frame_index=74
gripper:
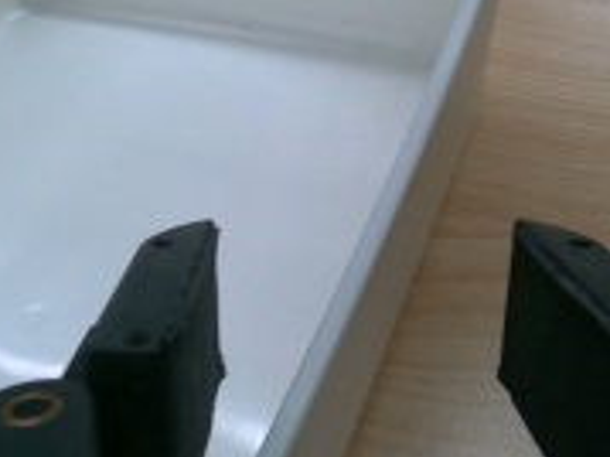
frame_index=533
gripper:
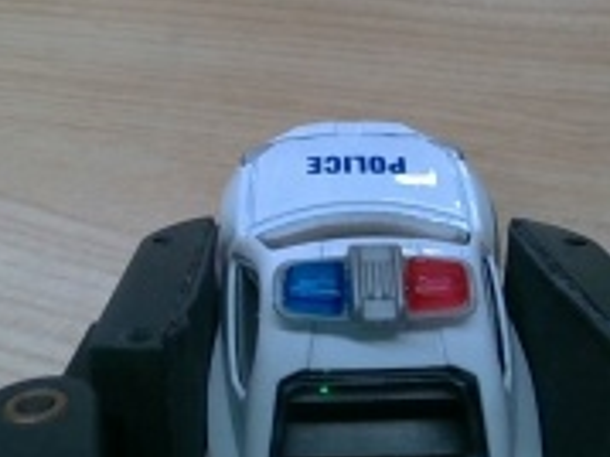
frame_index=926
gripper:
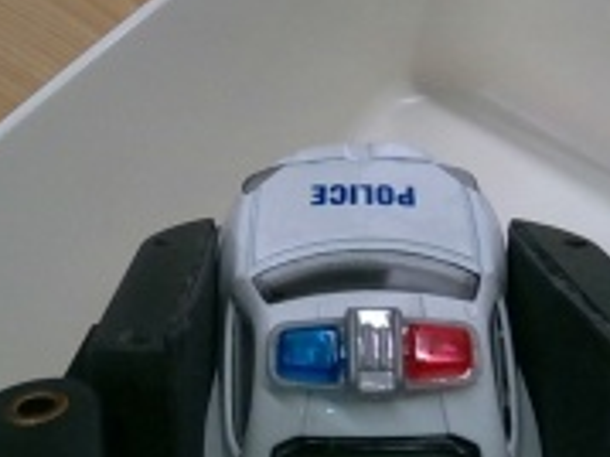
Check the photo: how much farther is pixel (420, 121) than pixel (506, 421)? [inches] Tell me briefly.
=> About 6.5 inches.
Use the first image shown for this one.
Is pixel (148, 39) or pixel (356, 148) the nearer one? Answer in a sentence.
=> Pretty sure it's pixel (356, 148).
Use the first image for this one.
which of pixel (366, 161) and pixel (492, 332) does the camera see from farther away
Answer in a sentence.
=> That would be pixel (366, 161).
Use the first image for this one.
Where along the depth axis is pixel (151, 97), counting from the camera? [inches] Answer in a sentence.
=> It's roughly 9.7 inches from the lens.
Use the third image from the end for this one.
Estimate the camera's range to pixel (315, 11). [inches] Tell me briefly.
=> Looks like 9.6 inches.
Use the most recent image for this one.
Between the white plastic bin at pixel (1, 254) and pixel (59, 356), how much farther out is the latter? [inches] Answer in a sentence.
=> I'd say 1.3 inches.
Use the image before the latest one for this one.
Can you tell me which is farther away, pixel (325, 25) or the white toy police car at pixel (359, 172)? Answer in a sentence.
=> The farther one is pixel (325, 25).
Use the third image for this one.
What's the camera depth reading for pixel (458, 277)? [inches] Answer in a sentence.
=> The depth is 3.6 inches.
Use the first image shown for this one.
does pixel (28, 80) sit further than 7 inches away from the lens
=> Yes.
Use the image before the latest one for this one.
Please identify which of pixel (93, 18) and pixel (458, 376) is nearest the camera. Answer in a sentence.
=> The closer one is pixel (458, 376).
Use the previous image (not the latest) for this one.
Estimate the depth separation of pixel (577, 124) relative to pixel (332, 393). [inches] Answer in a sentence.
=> It's 2.3 inches farther away.
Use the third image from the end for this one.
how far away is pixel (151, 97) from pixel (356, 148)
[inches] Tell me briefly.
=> Straight line: 2.9 inches.
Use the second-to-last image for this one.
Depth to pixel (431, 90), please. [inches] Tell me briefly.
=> About 5.4 inches from the camera.
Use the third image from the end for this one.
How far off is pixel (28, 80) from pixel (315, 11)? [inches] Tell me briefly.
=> Close to 4.0 inches.
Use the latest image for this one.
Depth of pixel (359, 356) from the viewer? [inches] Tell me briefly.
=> 3.3 inches from the camera.
